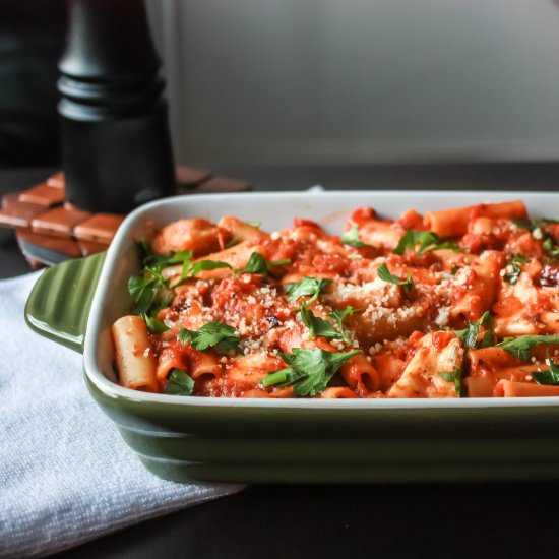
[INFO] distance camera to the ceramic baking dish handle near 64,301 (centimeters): 66.7
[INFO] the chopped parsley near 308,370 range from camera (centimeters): 62.8
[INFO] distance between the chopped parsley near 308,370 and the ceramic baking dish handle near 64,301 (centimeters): 12.1
